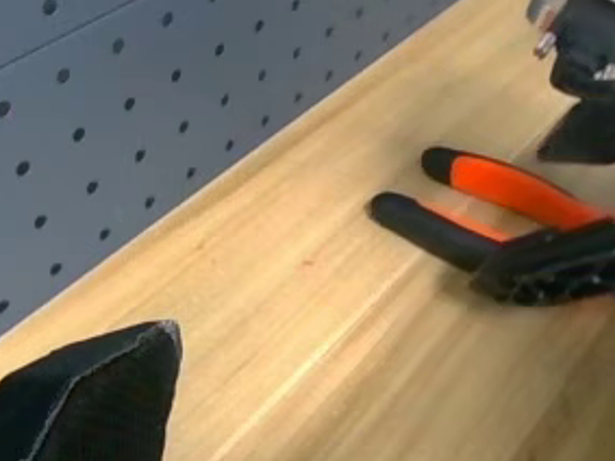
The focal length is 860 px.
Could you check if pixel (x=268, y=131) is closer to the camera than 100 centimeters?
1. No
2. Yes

2. Yes

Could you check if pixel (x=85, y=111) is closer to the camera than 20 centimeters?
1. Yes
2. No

2. No

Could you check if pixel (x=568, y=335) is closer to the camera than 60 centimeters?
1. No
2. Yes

2. Yes

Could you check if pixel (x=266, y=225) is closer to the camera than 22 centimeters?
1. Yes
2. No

2. No

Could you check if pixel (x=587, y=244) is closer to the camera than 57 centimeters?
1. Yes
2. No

1. Yes

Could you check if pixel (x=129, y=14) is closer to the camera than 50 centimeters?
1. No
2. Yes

2. Yes

